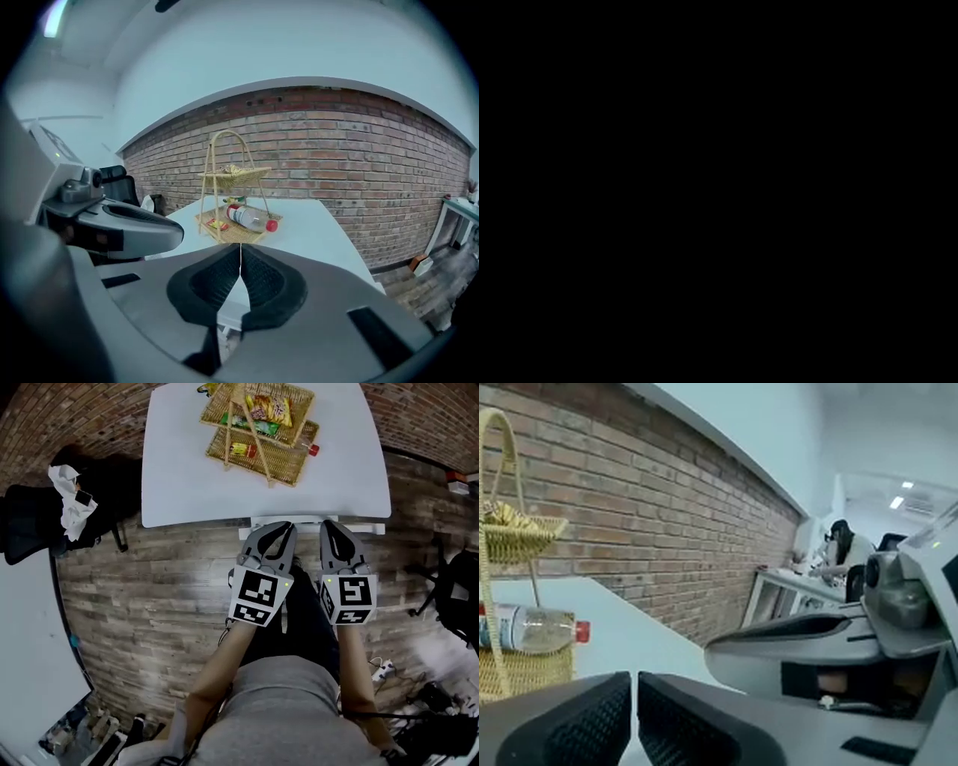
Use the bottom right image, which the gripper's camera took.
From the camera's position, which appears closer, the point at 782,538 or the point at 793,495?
the point at 793,495

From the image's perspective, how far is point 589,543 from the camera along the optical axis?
0.680 m

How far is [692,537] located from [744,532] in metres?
0.607

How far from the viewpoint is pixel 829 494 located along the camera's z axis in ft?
9.247

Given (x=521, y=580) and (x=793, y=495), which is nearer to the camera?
(x=521, y=580)

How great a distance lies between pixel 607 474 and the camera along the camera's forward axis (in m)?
0.666

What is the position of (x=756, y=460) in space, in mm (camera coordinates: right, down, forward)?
(241, -626, 1271)

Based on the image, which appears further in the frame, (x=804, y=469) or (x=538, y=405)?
(x=804, y=469)

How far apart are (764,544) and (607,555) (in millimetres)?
1556

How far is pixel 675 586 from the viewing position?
3.837 feet

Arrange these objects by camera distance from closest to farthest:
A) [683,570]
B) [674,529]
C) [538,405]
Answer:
[538,405], [674,529], [683,570]

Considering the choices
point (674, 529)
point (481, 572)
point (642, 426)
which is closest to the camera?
point (481, 572)

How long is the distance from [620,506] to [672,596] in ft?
1.868

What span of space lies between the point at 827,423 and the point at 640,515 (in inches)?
120.52

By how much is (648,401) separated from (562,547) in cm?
62.8

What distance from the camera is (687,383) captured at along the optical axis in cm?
69.4

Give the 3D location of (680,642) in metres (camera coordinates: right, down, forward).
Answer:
(-0.077, 0.147, 0.492)

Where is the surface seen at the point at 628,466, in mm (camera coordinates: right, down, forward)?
(-299, -388, 726)

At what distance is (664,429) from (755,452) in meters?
0.598

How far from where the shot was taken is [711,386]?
0.800 metres

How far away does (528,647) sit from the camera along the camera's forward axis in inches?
9.10

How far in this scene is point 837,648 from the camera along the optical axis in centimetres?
10.6

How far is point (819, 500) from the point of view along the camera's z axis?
2.862 m
